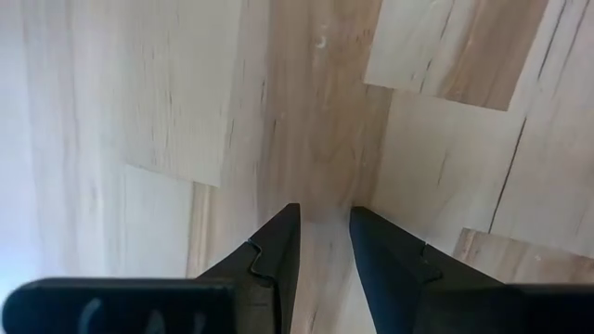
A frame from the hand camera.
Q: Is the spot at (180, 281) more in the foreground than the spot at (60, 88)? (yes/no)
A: Yes
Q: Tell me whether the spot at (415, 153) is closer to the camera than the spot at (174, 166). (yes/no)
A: Yes
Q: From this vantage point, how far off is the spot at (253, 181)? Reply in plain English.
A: Somewhere near 113 mm.
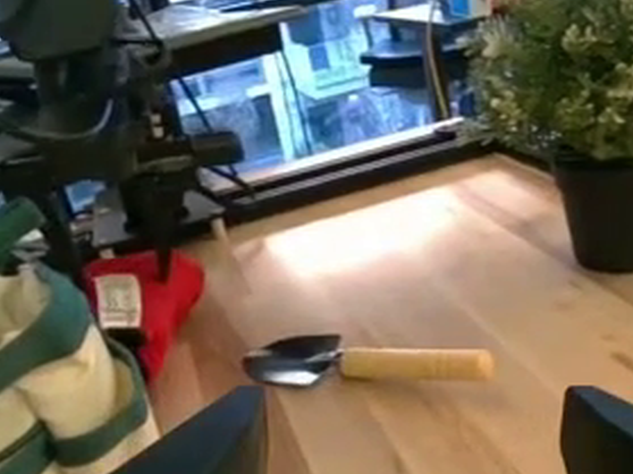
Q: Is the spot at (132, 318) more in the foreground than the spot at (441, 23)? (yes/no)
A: Yes
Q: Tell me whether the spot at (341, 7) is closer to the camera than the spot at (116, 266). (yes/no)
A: No
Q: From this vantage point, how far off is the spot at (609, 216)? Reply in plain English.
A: Somewhere near 466 mm.
